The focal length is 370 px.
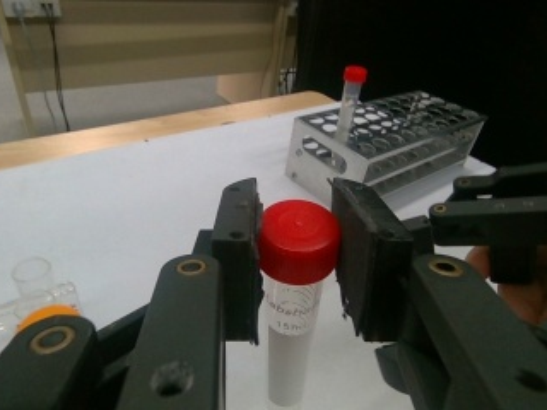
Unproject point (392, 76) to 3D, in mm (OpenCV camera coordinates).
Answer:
(405, -442, 1287)

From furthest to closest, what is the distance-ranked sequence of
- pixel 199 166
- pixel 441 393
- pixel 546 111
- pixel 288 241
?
1. pixel 546 111
2. pixel 199 166
3. pixel 288 241
4. pixel 441 393

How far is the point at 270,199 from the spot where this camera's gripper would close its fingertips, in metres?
0.293

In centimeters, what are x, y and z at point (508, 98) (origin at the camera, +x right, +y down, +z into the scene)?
(60.6, -27.6, 98.1)

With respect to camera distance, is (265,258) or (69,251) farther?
(69,251)

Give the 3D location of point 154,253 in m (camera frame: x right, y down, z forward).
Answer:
(-0.103, 0.042, 0.316)

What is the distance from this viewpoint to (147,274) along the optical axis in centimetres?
29.7

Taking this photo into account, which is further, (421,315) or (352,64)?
(352,64)

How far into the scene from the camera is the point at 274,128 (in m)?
0.546

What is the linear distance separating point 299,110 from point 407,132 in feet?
0.942

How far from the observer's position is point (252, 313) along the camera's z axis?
0.266ft

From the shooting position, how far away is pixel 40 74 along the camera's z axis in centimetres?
132.3

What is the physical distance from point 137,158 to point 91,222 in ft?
0.404

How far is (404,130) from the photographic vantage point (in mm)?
414

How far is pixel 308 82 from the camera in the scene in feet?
5.208

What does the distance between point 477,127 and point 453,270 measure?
478 millimetres

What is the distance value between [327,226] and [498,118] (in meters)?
1.111

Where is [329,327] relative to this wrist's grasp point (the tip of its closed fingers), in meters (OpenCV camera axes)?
(0.037, 0.090, 0.170)

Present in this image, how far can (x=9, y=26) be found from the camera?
120.8 centimetres

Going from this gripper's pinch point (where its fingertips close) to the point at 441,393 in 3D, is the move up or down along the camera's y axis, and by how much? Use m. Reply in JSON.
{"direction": "down", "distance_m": 0.031}

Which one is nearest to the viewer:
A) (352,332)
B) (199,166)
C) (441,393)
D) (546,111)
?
(441,393)

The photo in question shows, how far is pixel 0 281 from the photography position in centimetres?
27.1

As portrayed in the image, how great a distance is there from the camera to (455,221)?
168mm

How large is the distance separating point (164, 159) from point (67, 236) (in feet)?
0.510

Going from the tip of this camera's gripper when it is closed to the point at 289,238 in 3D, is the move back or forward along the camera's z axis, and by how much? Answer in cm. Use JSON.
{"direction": "back", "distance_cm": 2.1}

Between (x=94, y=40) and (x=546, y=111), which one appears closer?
(x=546, y=111)

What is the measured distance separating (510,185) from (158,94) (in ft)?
8.052
